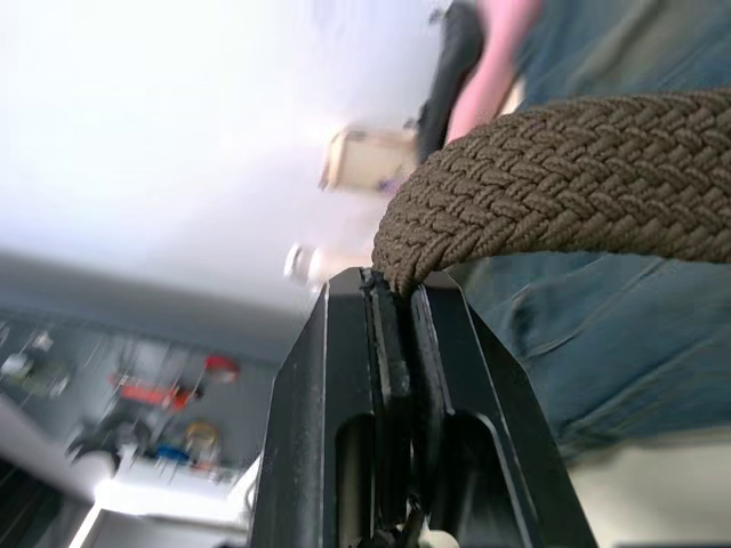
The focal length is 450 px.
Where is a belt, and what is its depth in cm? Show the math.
Location: (570, 172)
Edges: (544, 107), (559, 250)
Span in pixels = sqrt((559 - 544)^2 + (250 - 107)^2) = 144 px
Real span: about 2.3 cm
Depth = focal length * real span / span in pixels = 450 * 2.3 / 144 = 7.2 cm
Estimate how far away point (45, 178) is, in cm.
90.8
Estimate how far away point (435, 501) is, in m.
0.062
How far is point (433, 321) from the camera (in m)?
0.067
